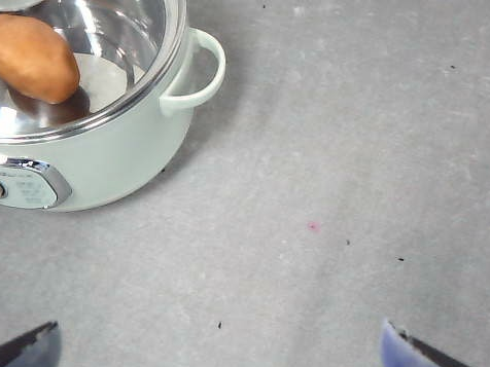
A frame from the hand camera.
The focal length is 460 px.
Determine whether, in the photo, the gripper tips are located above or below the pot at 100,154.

Below.

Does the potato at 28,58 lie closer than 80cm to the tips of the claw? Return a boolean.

True

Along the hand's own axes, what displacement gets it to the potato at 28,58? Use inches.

Left by 6.4in; up by 3.0in; forward by 11.4in.

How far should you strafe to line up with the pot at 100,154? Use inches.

Left by 3.9in.

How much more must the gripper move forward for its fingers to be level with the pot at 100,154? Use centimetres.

23.9cm.

